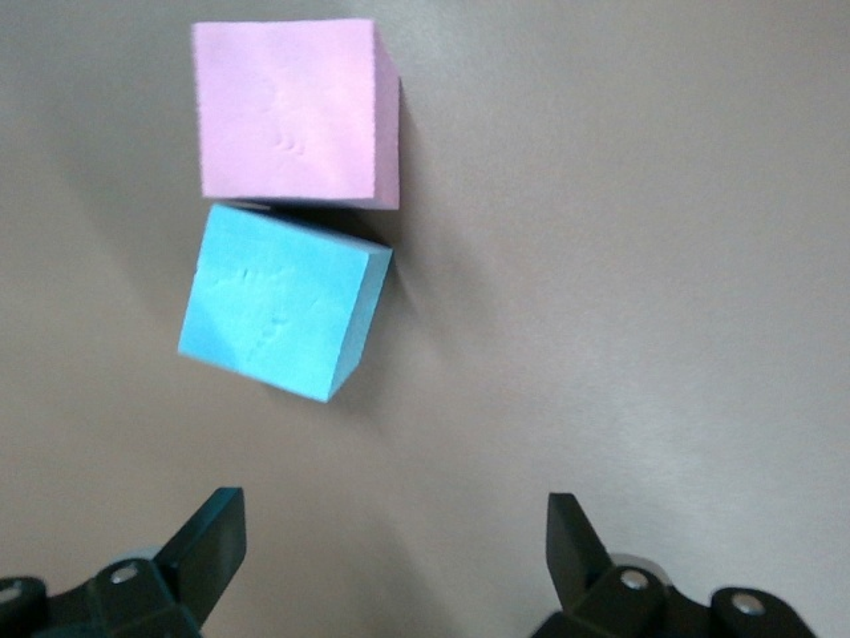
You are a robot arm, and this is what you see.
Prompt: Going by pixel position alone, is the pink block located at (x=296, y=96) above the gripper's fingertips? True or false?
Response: True.

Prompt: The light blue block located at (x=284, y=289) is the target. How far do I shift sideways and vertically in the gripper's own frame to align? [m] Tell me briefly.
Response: Move the gripper 0.043 m left and 0.073 m up.

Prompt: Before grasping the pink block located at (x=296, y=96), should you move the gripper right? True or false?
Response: False.

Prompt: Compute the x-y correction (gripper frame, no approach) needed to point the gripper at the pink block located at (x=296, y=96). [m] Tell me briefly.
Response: Shift 0.035 m left and 0.139 m up.

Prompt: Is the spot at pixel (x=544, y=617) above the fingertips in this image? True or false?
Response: False.

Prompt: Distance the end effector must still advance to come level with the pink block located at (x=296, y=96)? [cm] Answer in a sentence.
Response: The fingertips would come level with the pink block located at (x=296, y=96) after a forward move of 2.4 cm.

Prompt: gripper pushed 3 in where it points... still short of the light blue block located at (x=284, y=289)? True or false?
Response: False.

